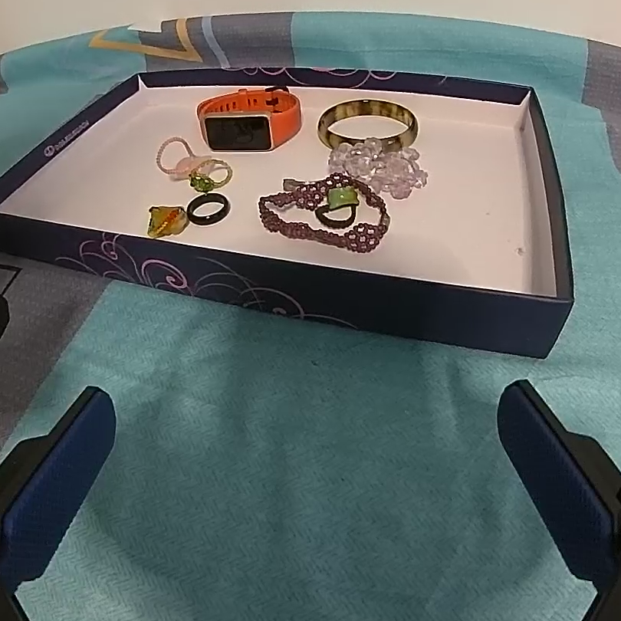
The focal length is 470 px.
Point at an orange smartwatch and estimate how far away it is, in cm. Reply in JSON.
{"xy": [247, 117], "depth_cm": 26.7}
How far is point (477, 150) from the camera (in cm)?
26.2
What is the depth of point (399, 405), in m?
0.152
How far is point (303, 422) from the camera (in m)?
0.151
